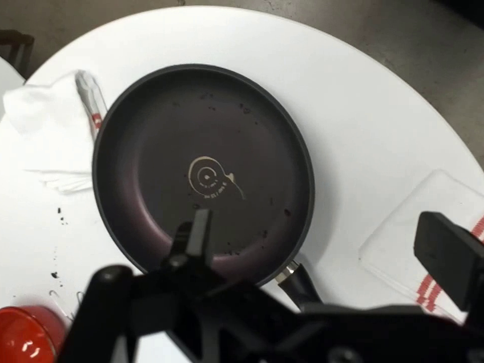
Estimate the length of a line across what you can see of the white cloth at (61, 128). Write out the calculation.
True size ≈ 17.1 cm
Opposite edges: (49, 85), (78, 190)
Size in pixels = √((78 - 49)² + (190 - 85)²) = 109 px
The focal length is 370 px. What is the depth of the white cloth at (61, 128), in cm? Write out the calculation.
Distance from the camera = focal length · true size / size in pixels = 370 · 17.1 / 109 = 58.0 cm
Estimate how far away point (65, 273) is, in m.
0.680
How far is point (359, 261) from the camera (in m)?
0.501
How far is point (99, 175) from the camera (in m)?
0.555
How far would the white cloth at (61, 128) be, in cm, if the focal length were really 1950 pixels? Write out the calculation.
Distance from the camera = focal length · true size / size in pixels = 1950 · 17.1 / 109 = 305.9 cm
